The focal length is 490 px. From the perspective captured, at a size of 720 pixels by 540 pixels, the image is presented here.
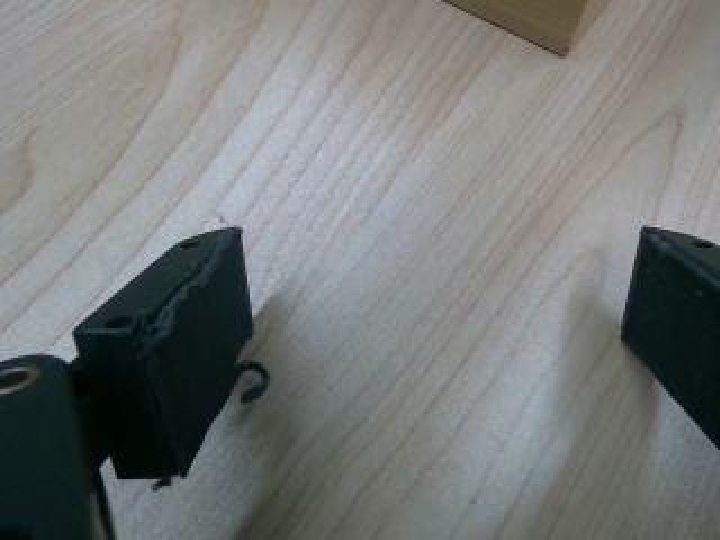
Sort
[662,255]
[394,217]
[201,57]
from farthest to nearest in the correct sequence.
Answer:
[201,57], [394,217], [662,255]

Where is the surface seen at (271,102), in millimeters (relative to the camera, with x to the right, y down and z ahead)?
(-23, -44, 129)

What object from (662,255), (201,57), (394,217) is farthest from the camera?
(201,57)

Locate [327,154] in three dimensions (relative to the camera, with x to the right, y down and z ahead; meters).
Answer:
(-0.008, -0.028, 0.121)

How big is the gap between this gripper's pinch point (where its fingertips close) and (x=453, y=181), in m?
0.024

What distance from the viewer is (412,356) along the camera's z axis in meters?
0.098

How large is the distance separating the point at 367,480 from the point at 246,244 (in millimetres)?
57

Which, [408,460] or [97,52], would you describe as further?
[97,52]

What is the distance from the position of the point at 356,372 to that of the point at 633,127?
0.304 feet

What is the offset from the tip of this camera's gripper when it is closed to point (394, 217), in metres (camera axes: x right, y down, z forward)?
(-0.012, -0.014, 0.002)

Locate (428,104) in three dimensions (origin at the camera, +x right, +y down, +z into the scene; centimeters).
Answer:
(1.8, -4.3, 12.6)

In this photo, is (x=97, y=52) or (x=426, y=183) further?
(x=97, y=52)

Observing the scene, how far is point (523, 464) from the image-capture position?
88 millimetres

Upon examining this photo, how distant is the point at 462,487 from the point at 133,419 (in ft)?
0.185

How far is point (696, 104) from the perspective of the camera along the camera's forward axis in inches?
4.72

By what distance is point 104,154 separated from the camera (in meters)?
0.126

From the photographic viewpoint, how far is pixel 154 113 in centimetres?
13.0

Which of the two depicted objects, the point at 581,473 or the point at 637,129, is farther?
the point at 637,129

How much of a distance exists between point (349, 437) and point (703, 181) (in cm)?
10.2

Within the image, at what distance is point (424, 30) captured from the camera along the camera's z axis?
13.7cm

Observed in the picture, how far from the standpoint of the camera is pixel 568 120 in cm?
12.1

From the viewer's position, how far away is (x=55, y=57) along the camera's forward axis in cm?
14.1

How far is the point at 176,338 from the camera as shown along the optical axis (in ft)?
0.230

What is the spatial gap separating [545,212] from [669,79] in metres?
0.058

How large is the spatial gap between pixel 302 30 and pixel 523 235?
0.283 feet

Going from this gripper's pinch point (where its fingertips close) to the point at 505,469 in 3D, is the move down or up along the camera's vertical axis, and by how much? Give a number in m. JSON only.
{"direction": "down", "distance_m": 0.035}

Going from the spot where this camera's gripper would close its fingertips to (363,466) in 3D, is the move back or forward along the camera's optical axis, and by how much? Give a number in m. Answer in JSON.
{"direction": "back", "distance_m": 0.020}
